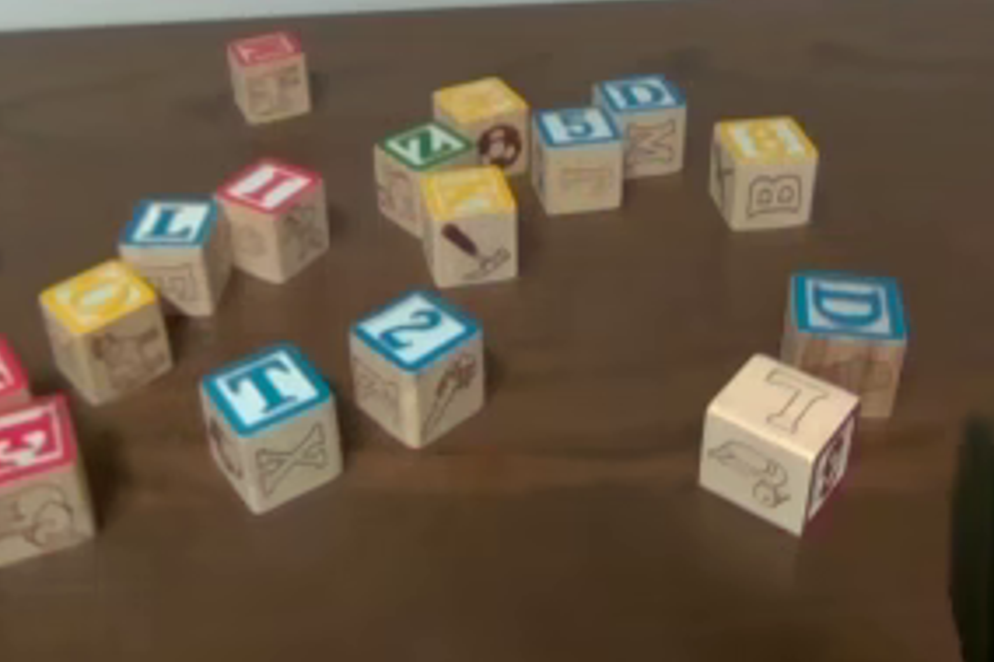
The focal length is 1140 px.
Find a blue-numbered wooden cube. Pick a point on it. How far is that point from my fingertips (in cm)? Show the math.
Where the fingertips would meet: pixel (371, 591), depth ≈ 9.5 cm
Blue-numbered wooden cube: pixel (848, 306), depth ≈ 33.5 cm
Forward = object depth - fingertip depth = 33.5 - 9.5 = 24.0 cm
Right of the fingertips ≈ 14.0 cm
Down from the fingertips ≈ 0.4 cm
Total distance = sqrt(forward^2 + right^2 + down^2) = sqrt(24.0^2 + 14.0^2 + 0.4^2) = 27.8 cm
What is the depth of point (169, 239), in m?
0.391
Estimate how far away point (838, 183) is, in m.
0.448
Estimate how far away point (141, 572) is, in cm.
30.8
